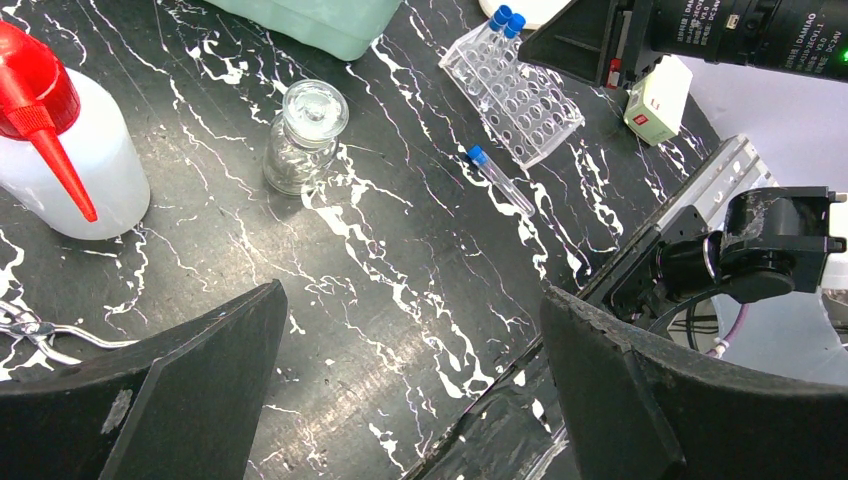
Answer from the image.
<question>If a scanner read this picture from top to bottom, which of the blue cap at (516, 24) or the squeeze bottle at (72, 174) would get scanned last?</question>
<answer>The squeeze bottle</answer>
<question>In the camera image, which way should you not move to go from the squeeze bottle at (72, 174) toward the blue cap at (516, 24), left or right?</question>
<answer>Left</answer>
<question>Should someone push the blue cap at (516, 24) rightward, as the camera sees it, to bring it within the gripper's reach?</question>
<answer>No</answer>
